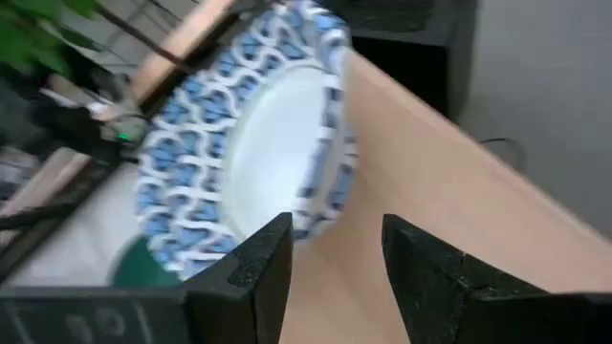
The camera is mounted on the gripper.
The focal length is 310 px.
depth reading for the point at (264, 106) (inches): 10.2
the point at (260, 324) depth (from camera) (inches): 2.5
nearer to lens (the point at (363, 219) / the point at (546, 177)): point at (363, 219)
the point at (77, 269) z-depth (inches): 21.1
